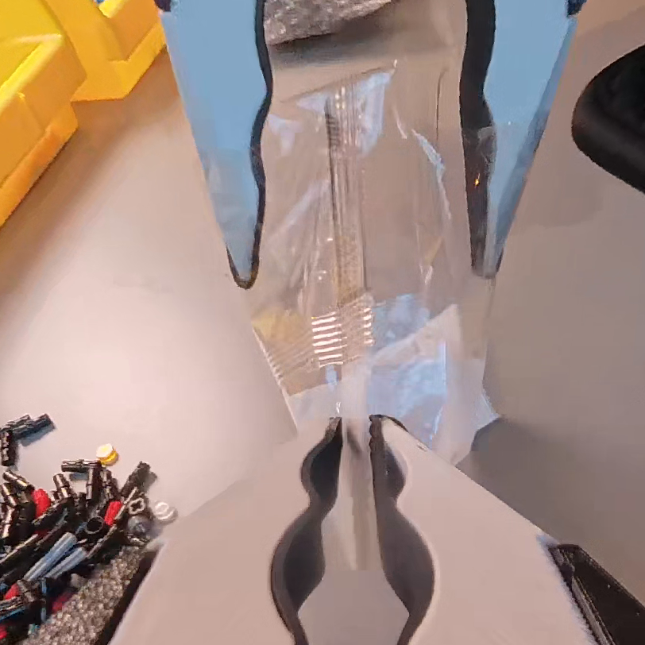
**Give me the range from the camera to point (107, 577). Reply in plain English.**
The z-distance from the camera to point (107, 577) is 3.4 inches.

**Give me the range from the camera to point (566, 75). Reply in plain English.**
The z-distance from the camera to point (566, 75) is 15.9 inches.

**Give me the range from the camera to point (522, 144). Reply in plain English.**
The z-distance from the camera to point (522, 144) is 7.1 inches.

